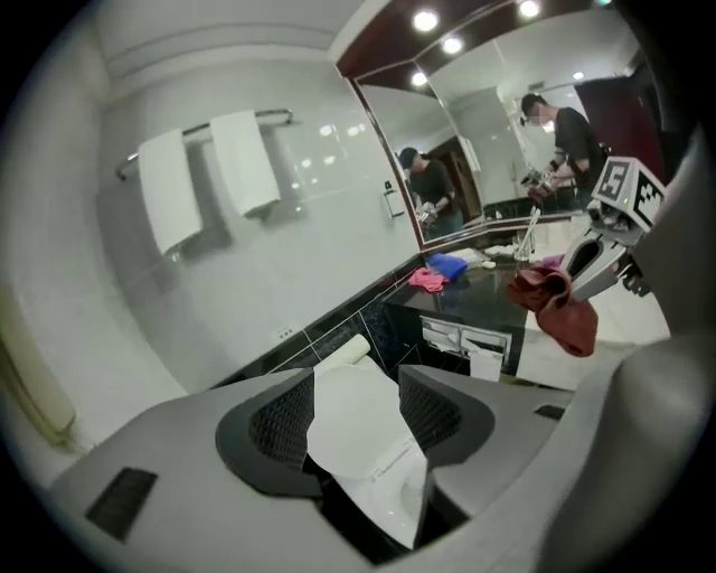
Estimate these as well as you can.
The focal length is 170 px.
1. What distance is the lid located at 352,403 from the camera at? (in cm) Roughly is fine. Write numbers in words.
forty-five centimetres
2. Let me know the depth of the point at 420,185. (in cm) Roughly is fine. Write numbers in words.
seventy-five centimetres
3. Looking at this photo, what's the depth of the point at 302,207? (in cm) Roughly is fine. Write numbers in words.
fifty-three centimetres
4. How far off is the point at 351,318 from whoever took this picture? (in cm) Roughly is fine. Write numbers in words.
sixty-six centimetres
